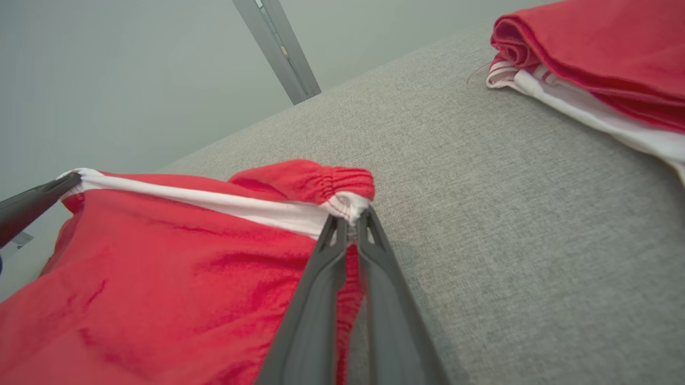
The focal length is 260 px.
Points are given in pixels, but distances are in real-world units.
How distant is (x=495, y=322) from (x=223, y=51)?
618mm

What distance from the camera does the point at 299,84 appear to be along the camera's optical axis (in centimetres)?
59.7

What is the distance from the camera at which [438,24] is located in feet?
1.80

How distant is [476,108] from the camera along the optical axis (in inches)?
6.99

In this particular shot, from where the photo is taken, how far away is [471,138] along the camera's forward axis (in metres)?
0.16

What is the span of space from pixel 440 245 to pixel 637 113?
111 mm

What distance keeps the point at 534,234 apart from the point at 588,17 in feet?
0.48

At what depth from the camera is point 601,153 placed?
0.12 meters

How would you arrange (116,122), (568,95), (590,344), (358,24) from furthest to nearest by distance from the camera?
(116,122) → (358,24) → (568,95) → (590,344)

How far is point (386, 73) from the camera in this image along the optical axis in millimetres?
271

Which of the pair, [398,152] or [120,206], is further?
[120,206]

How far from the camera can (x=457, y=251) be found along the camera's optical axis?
11.9cm

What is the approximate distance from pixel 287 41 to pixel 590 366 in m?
0.61

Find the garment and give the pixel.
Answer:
(161, 278)

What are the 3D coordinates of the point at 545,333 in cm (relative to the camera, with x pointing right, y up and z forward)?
(7.1, -5.0, 9.0)

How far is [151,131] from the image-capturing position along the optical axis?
0.61 metres

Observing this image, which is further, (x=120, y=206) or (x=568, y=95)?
(x=120, y=206)

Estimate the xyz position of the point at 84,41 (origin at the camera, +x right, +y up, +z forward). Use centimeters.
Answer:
(-49.5, 29.0, 46.8)
